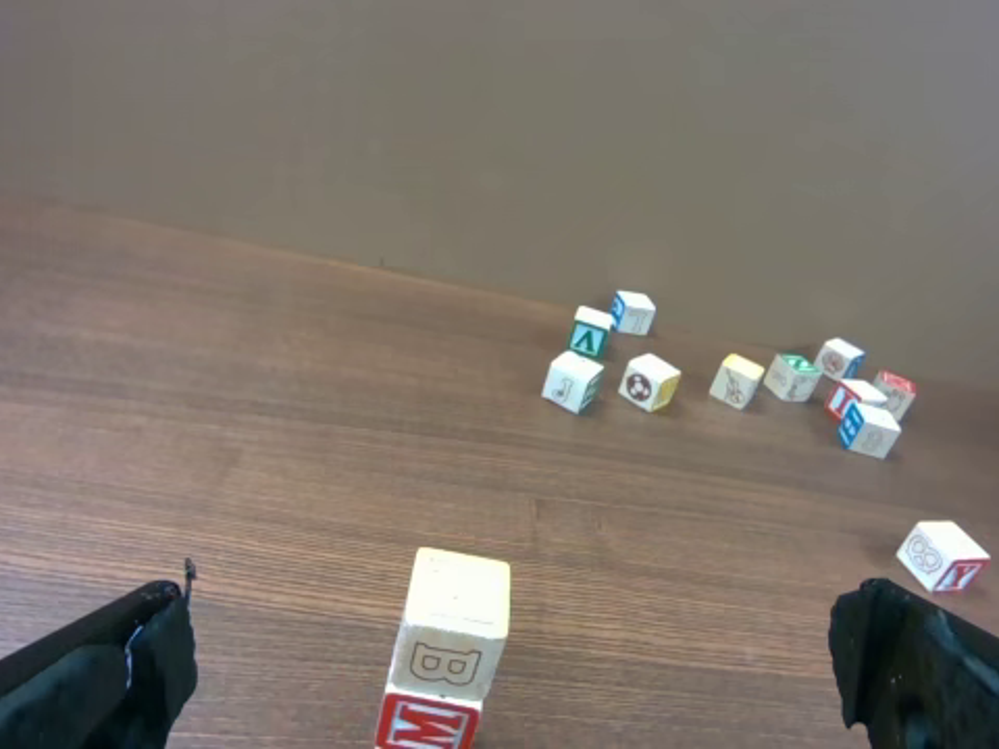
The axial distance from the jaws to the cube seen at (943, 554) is 9.3 in.
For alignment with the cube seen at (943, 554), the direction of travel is right.
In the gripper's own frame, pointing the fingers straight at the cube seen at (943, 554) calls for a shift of 9.7 in right and 7.6 in down.
